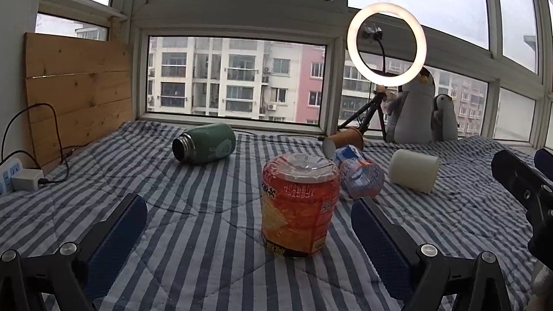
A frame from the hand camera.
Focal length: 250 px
Someone sees this photo directly on a screen. Which half, left or right, should they look at to find the part of the wooden board at (78, 93)? left
Starting your eye at the green flask in the image and moving it to the orange plastic cup, does your gaze move left or right? right
Scanning this image left to right, as in English, would you reach the wooden board at (78, 93) before or after the centre? before
If the orange plastic cup and the green flask were packed in a box in reverse order from how the photo shows them, which side would the orange plastic cup be on, left or right? left
If a depth image from this camera shows near things brighter, would the green flask appear darker than the orange plastic cup? yes
